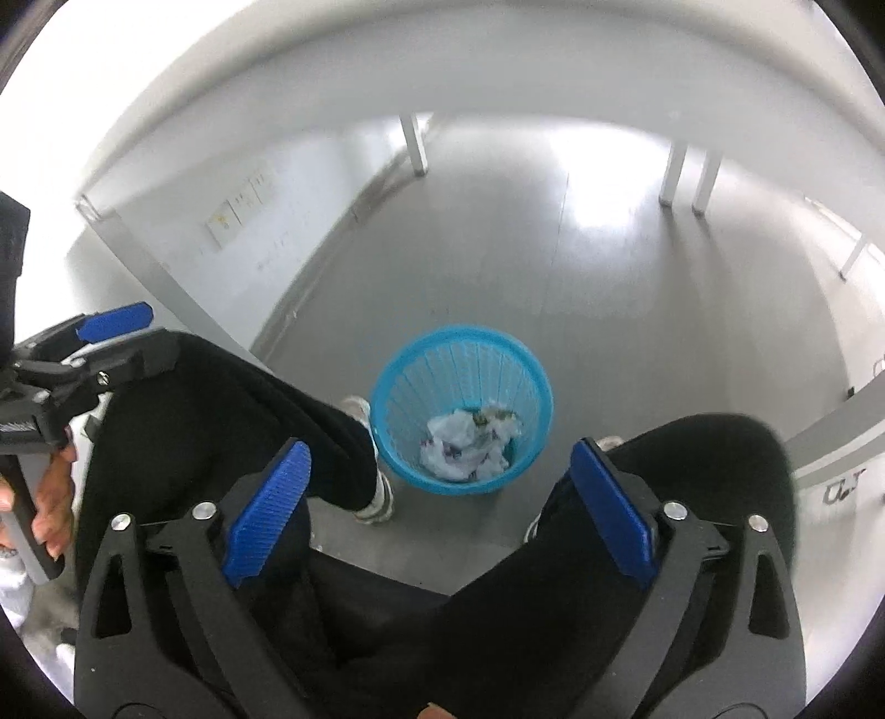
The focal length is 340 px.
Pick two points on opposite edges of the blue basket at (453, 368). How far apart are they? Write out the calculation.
Actual size ≈ 26.7 cm
Edge pixels: (371, 410), (552, 410)
Size in the image = 552 − 371 = 181 px
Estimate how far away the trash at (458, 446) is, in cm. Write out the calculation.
Actual size ≈ 17.5 cm
Edge pixels: (420, 452), (514, 438)
Size in the image = √((514 − 420)² + (452 − 438)²) = 95 px
Depth = focal length × actual size / size in the image = 340 × 17.5 / 95 = 62.6 cm
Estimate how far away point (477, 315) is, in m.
0.864
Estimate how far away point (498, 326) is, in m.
0.837
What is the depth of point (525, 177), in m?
1.175
